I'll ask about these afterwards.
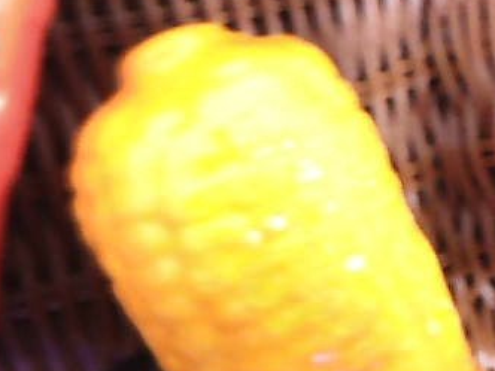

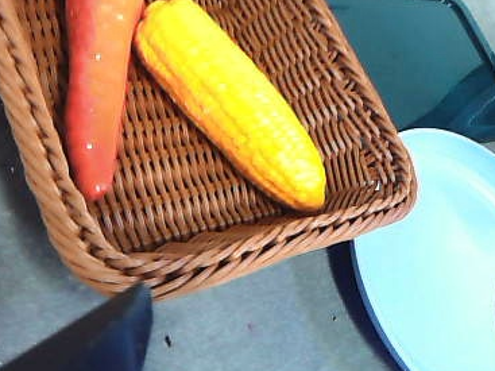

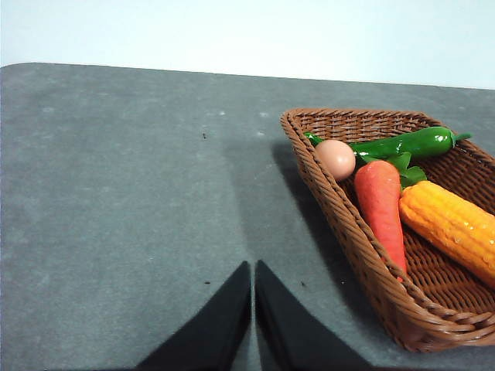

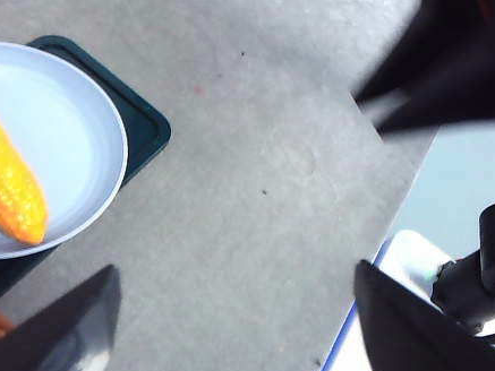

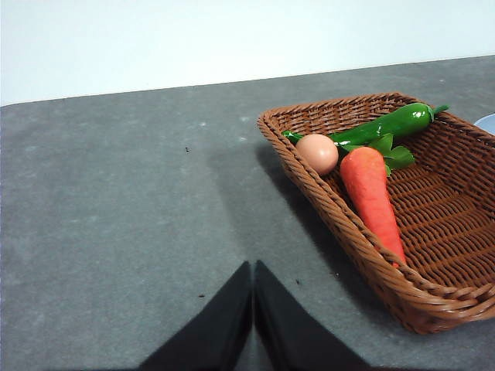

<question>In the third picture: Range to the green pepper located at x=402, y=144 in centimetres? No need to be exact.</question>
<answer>Roughly 39 cm</answer>
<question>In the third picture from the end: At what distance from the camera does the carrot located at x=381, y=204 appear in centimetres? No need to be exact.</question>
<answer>Roughly 30 cm</answer>
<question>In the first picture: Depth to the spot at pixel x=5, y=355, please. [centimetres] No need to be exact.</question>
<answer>Roughly 14 cm</answer>
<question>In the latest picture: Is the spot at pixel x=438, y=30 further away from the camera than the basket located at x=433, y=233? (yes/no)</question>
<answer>Yes</answer>
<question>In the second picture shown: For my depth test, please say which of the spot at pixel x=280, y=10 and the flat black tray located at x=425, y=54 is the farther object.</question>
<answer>The flat black tray located at x=425, y=54</answer>
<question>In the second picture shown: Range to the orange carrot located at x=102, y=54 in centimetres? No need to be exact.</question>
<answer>Roughly 30 cm</answer>
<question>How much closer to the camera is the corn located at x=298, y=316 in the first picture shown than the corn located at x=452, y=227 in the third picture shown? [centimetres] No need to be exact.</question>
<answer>19 cm</answer>
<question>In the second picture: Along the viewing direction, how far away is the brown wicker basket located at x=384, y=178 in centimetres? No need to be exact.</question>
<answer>Roughly 34 cm</answer>
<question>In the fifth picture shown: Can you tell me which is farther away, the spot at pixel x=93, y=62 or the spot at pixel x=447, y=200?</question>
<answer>The spot at pixel x=93, y=62</answer>
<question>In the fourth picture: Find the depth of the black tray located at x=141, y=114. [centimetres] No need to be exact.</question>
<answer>Roughly 51 cm</answer>
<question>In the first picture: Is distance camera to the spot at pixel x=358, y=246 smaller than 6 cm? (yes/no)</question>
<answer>No</answer>
